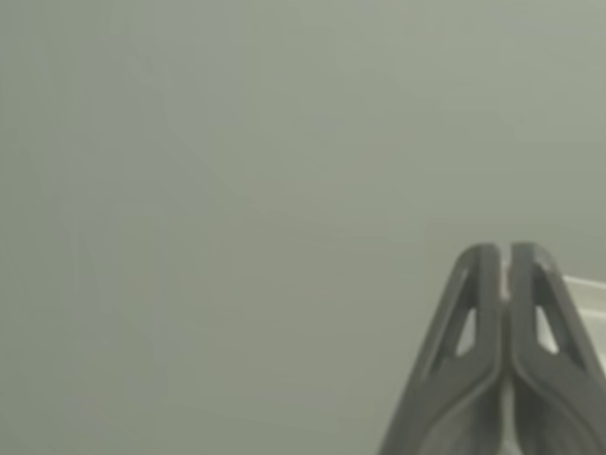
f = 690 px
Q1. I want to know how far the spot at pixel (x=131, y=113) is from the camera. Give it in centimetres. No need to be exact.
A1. 71

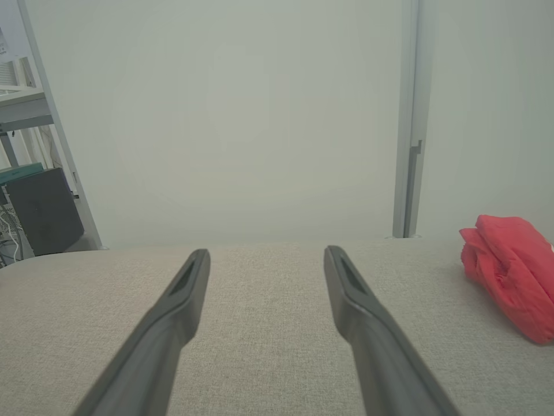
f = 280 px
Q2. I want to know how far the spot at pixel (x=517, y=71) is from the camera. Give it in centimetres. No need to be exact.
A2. 67

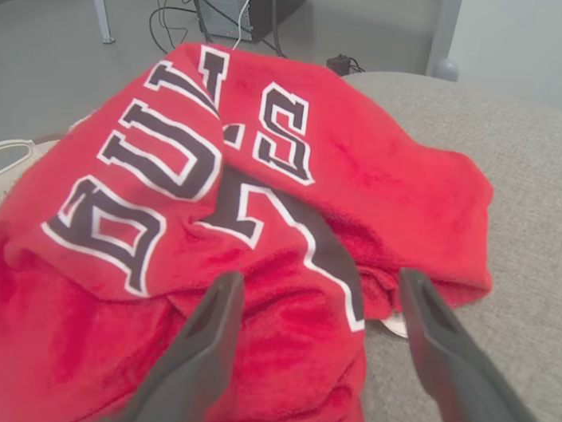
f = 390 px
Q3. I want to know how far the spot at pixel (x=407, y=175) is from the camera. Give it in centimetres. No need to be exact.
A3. 16

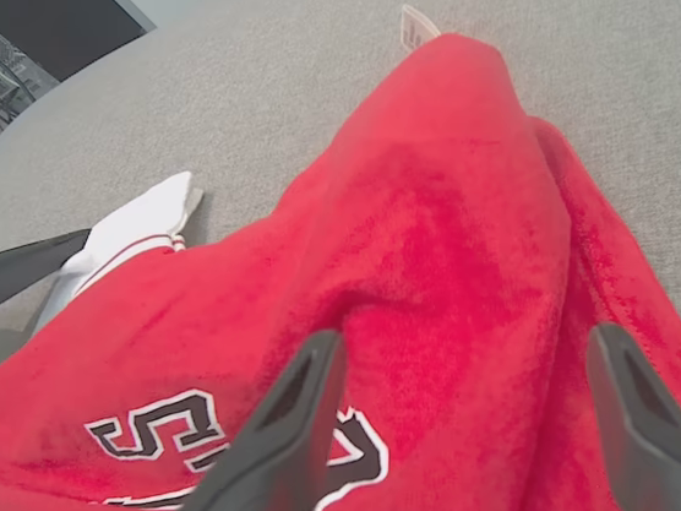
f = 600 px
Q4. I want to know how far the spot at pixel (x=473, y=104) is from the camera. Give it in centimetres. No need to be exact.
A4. 17

